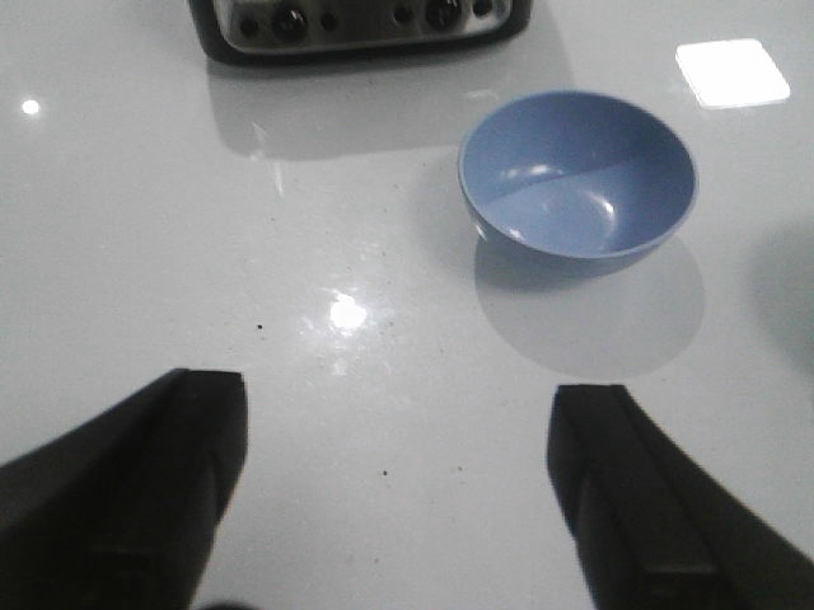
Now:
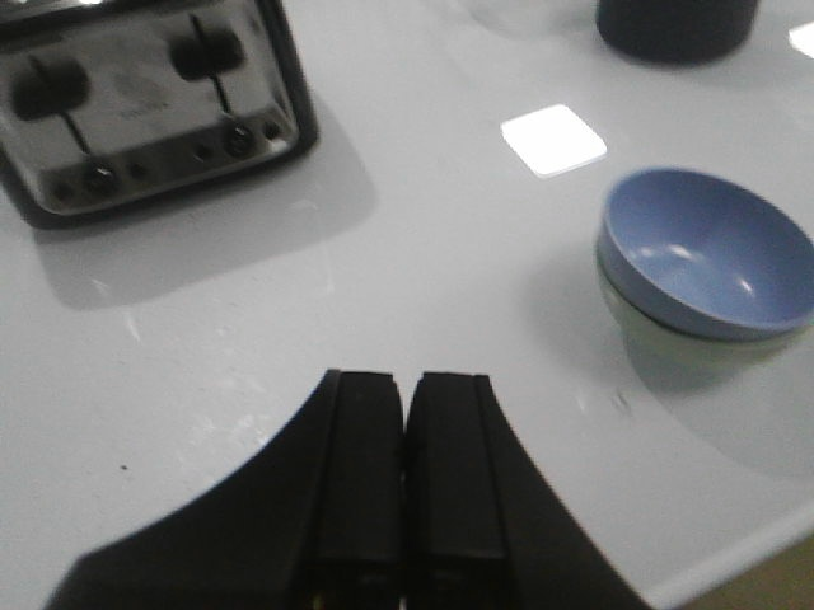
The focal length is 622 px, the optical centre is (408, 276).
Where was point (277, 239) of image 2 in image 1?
[455, 129]
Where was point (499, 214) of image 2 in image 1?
[718, 160]
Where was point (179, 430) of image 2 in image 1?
[320, 305]
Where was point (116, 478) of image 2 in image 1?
[250, 334]
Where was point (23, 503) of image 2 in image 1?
[159, 334]
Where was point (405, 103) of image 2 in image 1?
[630, 4]
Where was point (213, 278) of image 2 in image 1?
[379, 156]
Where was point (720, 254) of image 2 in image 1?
out of view
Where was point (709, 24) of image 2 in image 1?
out of view
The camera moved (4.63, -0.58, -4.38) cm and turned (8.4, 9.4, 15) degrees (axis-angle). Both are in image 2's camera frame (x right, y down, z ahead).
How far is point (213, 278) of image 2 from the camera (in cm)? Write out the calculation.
In image 1: (379, 156)
Lens distortion: small
With the camera's turn undone = (379, 156) rotated by (-8.4, -9.4, -15) degrees = (259, 271)
Parallax in x = 259 - 213 = 46 px
Pixels from centre = 259 - 408 = -149 px
Depth = (focal length × move right - pixels from centre × move ahead) / parallax = (622 × 4.63 - (-149) × (-4.38)) / 46 = (2879.86 - 652.62) / 46 = 2227.24 / 46 = 48.4 cm
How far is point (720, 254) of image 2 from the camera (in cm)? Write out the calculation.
In image 1: out of view, so can't triangulate
Depth ≈ 43.2 cm
